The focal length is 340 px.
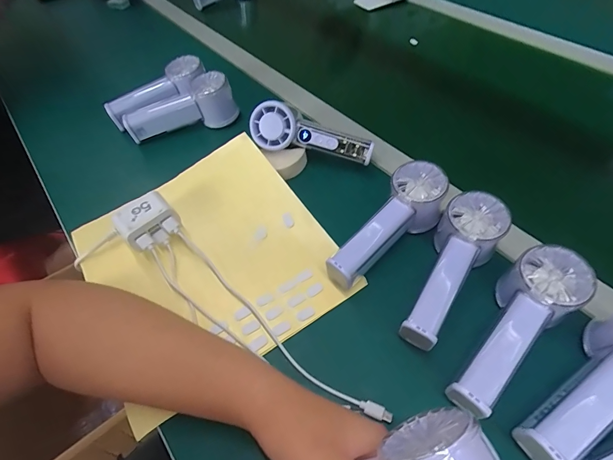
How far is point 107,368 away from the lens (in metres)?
0.26

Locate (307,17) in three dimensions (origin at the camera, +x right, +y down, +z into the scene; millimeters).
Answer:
(3, -742, 1198)

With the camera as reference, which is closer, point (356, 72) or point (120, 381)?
point (120, 381)

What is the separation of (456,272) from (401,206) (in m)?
0.08

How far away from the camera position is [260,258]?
397 millimetres

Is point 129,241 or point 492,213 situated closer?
point 492,213

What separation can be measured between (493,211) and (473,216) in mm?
20

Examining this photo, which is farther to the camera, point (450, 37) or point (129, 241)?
point (450, 37)

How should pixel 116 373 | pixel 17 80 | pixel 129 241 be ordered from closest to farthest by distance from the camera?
pixel 116 373
pixel 129 241
pixel 17 80

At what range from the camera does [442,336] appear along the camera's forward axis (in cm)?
30.8

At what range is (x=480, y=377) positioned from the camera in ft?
0.84

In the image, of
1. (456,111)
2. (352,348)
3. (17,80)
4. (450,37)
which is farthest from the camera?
(456,111)

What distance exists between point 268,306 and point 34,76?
621 millimetres

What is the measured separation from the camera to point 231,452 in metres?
0.27

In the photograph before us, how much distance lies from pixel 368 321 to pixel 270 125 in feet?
0.84

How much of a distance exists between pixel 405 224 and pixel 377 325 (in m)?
0.10

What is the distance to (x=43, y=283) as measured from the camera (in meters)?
0.28

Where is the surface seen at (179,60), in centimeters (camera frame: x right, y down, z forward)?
(-18.8, -25.0, 50.7)

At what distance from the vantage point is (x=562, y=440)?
230mm

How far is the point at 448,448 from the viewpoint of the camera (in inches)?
6.28

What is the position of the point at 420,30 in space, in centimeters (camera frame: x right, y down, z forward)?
(28.7, -50.0, 86.2)

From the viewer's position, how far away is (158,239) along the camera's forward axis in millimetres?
375

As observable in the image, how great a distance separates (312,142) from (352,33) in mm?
1142
